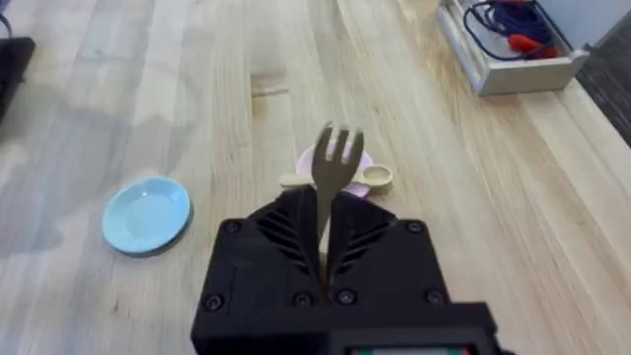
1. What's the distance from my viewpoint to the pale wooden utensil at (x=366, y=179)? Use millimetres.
348 mm
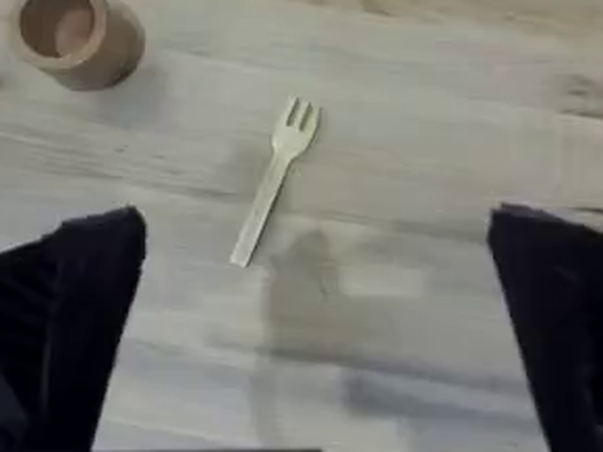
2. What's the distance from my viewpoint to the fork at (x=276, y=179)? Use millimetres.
476 mm
